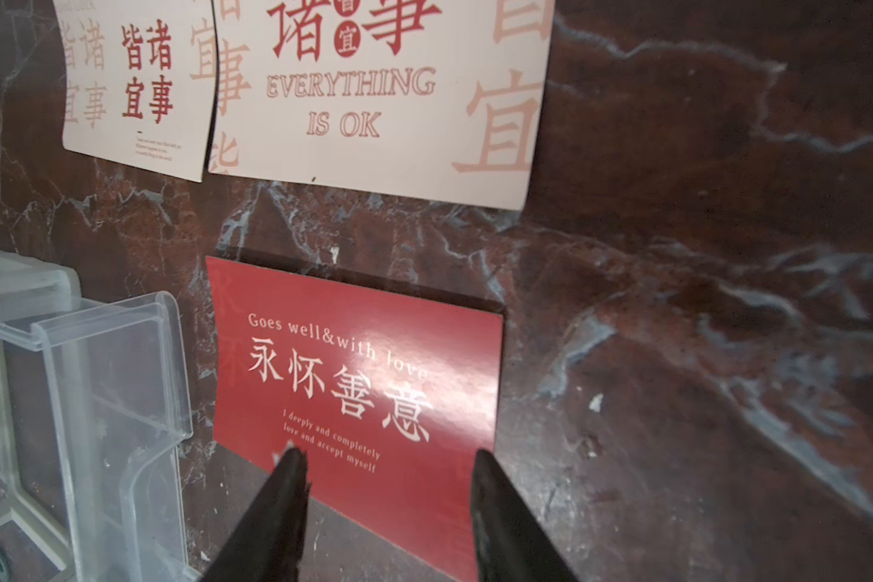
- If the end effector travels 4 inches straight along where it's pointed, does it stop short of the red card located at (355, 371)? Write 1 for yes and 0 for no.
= 0
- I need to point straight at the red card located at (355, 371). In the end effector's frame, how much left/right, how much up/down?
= left: 0.5 inches, down: 1.3 inches
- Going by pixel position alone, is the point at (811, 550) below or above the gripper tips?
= below
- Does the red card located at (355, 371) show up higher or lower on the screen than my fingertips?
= higher
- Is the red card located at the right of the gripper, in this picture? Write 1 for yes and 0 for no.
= 0
